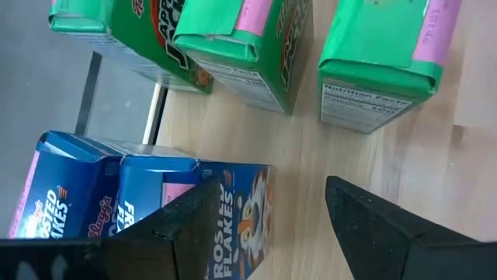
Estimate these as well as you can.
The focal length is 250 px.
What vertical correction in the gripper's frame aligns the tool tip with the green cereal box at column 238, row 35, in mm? up 61
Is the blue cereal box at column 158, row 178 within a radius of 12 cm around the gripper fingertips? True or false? true
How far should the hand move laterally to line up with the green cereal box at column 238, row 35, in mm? left 15
